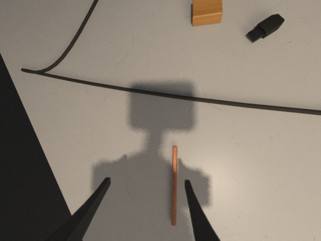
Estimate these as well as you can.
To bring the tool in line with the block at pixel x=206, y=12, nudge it right.
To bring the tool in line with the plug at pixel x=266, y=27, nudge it right.
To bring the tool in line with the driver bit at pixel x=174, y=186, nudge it right.
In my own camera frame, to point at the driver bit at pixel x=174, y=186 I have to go down.
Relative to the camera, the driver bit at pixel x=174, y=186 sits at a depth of 0.149 meters.
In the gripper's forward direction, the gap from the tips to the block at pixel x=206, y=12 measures 0.103 meters.
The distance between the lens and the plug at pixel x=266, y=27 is 0.156 meters.
